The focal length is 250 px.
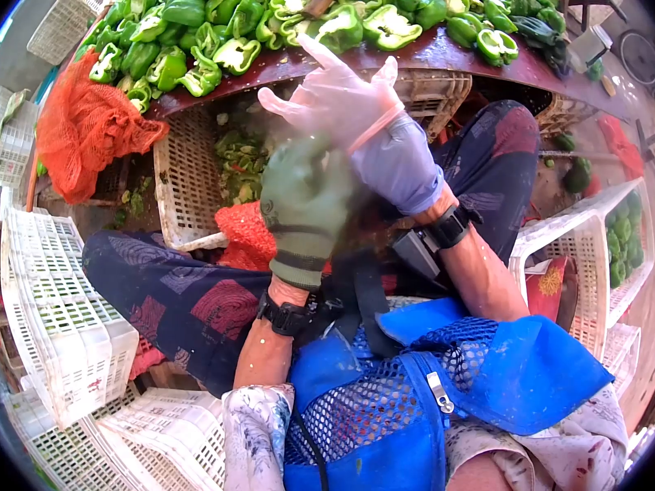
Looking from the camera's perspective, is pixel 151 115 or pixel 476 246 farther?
pixel 151 115

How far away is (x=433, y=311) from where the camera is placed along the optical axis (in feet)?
0.880

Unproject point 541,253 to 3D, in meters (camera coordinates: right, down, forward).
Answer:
(0.677, 0.040, 0.582)

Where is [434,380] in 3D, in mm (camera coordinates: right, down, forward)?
(74, 96, 147)

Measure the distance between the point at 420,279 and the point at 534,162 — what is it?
0.793ft

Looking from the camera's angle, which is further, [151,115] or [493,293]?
[151,115]

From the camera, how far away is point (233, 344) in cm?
29.5

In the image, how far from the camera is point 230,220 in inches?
14.81

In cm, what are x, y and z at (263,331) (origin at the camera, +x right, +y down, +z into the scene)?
(-6.6, 9.0, 24.6)

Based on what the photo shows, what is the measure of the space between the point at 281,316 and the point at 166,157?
45.8 centimetres

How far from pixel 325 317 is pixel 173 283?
0.194 m

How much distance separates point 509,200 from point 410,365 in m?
0.251

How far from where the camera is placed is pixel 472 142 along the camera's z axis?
29.9 cm

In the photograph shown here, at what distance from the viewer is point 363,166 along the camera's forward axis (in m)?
0.243

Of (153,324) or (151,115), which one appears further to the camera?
(151,115)

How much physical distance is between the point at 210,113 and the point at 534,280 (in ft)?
3.455

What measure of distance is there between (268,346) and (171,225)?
35.0 centimetres

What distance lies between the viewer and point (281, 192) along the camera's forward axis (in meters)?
0.210

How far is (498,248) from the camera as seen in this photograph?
28.7cm

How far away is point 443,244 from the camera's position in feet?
0.845

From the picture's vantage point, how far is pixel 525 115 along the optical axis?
0.236 meters
